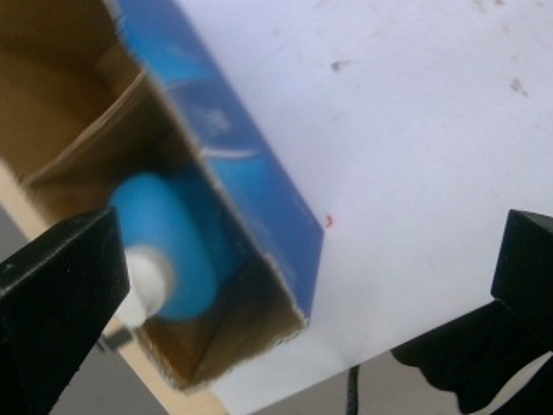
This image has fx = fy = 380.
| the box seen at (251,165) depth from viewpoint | 25.2 centimetres. |
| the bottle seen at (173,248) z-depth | 18.3 centimetres. |
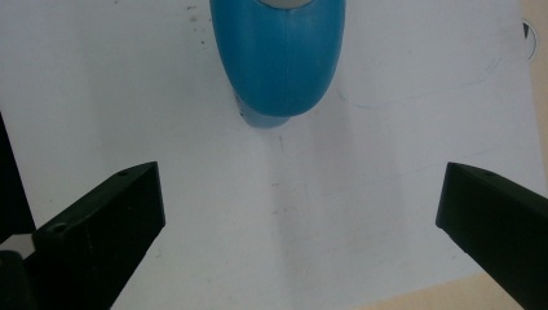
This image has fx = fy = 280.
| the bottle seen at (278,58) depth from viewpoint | 10.5 centimetres. |
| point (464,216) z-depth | 8.4 centimetres. |
